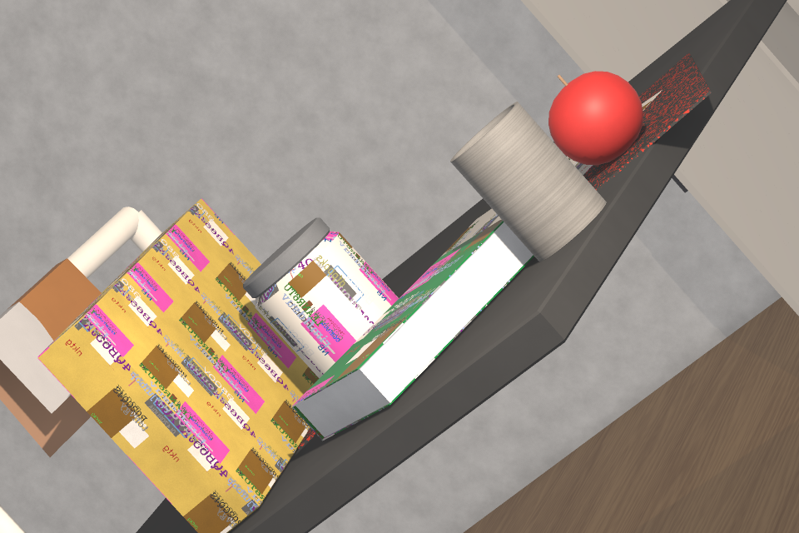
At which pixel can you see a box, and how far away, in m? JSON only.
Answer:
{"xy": [189, 373], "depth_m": 1.947}

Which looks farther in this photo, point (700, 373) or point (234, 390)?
point (700, 373)

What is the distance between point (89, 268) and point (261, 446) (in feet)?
1.17

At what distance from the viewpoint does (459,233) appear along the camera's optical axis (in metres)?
2.43

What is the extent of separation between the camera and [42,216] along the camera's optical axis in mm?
5600

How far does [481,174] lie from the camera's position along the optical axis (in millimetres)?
1859

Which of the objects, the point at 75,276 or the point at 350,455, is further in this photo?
the point at 75,276

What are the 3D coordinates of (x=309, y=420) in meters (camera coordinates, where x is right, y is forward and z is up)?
(-0.067, 1.936, -0.115)

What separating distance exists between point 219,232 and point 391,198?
10.502ft

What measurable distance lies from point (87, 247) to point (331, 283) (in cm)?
33.8

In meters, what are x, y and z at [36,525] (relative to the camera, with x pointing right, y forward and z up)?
(-0.827, 5.900, -0.590)

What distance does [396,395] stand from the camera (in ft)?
6.03

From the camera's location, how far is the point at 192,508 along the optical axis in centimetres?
190.6

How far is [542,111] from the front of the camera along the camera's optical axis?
5188 mm

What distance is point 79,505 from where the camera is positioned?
5846 mm

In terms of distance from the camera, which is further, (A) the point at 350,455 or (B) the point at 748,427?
(B) the point at 748,427

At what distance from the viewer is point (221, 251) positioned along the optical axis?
84.06 inches

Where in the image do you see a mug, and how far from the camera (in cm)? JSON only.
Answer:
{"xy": [528, 181], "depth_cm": 185.2}

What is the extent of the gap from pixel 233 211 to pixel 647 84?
3.22 meters
